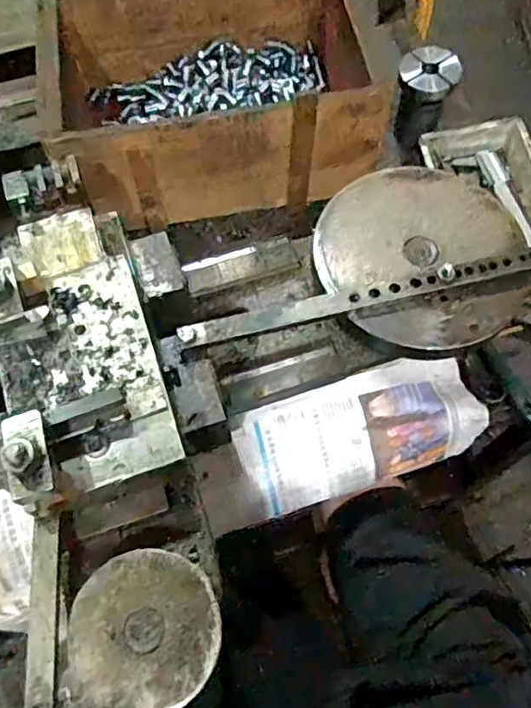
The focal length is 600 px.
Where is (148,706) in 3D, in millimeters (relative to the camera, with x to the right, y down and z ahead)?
(-73, 219, 369)

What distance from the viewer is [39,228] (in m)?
0.54

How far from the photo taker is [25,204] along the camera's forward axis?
0.53 m

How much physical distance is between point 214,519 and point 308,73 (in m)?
0.56

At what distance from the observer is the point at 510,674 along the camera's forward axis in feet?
1.72

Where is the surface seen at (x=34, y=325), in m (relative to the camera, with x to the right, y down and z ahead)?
(-0.170, -0.021, 0.437)

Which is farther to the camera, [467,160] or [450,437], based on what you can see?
[467,160]

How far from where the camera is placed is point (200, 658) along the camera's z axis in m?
0.38

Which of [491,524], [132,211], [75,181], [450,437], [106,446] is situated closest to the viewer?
[106,446]

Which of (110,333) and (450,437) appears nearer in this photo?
(110,333)

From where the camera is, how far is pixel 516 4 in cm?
206.8

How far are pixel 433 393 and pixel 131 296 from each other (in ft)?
1.06

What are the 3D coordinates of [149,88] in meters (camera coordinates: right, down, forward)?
(-0.148, -0.339, 0.766)

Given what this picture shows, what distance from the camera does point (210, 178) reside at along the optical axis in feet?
2.19

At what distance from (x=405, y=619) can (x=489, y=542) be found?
0.79 m

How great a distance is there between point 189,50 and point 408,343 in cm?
51.1

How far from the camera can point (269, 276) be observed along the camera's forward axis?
570mm

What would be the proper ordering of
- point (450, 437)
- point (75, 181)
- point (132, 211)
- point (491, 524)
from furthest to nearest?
point (491, 524) → point (132, 211) → point (450, 437) → point (75, 181)

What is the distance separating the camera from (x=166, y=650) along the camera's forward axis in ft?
1.25

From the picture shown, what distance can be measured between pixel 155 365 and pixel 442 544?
1.236ft

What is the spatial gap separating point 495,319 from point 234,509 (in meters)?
0.29

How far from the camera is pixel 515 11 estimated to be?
2.07 meters
